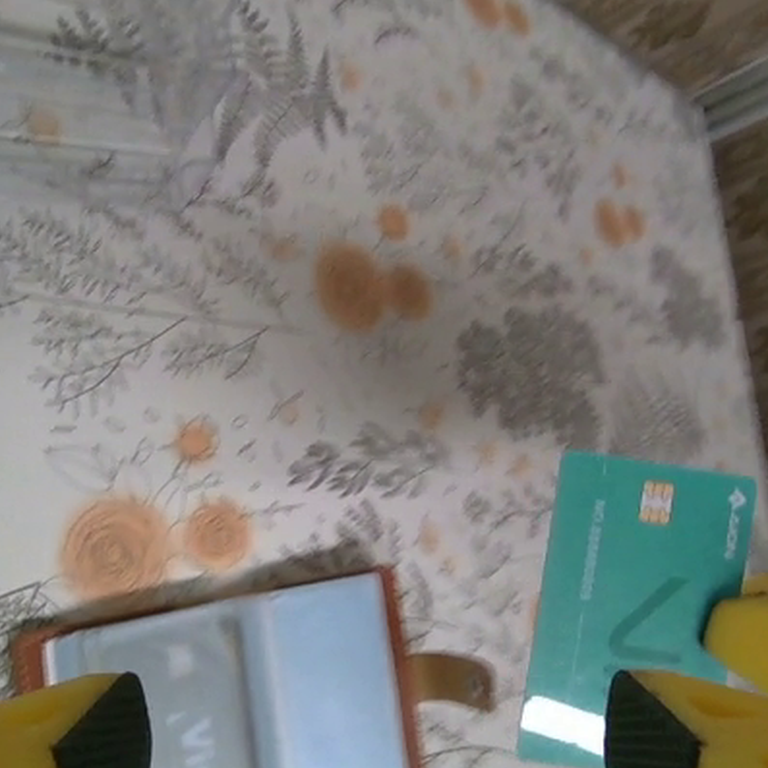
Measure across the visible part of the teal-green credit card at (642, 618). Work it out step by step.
Actual size: about 4.3 cm
Edge pixels: (541, 603), (701, 628)
Apparent size = sqrt((701 - 541)^2 + (628 - 603)^2) = 162 px
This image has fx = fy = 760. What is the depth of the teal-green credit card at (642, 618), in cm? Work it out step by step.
Distance = focal length * actual size / apparent size = 760 * 4.3 / 162 = 20.2 cm
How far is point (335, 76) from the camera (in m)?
0.393
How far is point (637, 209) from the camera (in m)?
0.601
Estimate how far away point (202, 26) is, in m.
0.341
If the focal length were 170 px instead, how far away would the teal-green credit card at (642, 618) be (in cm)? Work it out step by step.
Distance = focal length * actual size / apparent size = 170 * 4.3 / 162 = 4.5 cm
